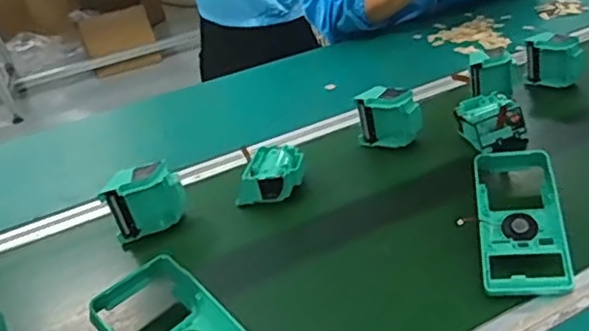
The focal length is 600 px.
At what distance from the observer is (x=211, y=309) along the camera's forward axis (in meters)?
0.578

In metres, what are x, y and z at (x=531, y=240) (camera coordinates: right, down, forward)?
(0.237, 0.075, 0.571)

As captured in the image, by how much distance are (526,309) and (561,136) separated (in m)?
0.315

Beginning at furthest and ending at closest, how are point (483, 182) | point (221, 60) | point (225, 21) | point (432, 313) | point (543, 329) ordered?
1. point (221, 60)
2. point (225, 21)
3. point (483, 182)
4. point (432, 313)
5. point (543, 329)

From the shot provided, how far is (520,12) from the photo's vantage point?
45.57 inches

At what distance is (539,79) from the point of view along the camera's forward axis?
2.954 ft

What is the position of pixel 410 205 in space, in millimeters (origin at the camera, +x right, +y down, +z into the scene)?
(130, 43, 651)

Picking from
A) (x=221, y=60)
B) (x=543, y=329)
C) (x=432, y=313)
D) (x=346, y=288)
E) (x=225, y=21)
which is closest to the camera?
(x=543, y=329)

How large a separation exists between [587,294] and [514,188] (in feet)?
0.701

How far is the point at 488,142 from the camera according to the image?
768 mm

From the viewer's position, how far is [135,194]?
2.466 ft

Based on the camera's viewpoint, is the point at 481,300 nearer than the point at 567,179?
Yes

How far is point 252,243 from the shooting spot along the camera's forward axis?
0.711 metres

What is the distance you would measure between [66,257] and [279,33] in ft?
3.639

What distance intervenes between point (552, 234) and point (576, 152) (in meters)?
0.223

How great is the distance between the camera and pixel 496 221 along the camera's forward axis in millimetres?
604

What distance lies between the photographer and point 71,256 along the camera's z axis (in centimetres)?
79.1

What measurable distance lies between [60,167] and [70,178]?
0.247 feet

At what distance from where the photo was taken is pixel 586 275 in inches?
21.42

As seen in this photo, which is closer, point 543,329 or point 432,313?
point 543,329

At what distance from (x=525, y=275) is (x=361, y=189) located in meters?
0.268

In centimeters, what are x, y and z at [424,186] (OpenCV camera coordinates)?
(15.3, 2.3, 68.0)

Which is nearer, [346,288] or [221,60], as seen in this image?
[346,288]
